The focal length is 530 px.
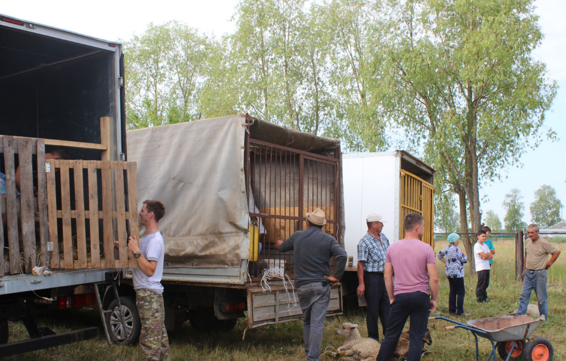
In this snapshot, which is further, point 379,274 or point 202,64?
point 202,64

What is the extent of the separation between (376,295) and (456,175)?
36.2 ft

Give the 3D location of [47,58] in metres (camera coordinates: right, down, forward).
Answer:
(-2.61, -1.35, 5.80)

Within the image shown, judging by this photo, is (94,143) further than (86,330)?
Yes

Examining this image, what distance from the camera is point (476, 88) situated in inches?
606

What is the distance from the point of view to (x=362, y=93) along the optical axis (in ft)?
62.6

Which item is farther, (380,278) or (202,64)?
(202,64)

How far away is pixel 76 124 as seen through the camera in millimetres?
5882

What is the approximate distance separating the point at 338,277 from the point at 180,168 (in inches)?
91.5

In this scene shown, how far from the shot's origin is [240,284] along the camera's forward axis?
5753mm

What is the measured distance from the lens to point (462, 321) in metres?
8.88

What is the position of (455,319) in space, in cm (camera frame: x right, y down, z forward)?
(287, 231, 890)

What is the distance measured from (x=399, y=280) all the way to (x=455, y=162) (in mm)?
12164

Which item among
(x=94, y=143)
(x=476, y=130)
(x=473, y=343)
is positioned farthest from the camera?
(x=476, y=130)

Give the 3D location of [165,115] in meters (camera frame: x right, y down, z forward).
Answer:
(-5.89, -3.28, 26.45)

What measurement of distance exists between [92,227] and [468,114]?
13531 millimetres

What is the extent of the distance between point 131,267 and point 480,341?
191 inches

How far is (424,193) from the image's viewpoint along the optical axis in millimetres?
10837

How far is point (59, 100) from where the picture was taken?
612 cm

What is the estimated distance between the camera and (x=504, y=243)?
17852 mm

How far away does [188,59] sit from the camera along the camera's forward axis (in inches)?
1118

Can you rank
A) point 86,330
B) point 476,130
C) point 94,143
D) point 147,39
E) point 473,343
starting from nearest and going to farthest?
point 86,330
point 94,143
point 473,343
point 476,130
point 147,39

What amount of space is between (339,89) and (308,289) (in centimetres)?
1521
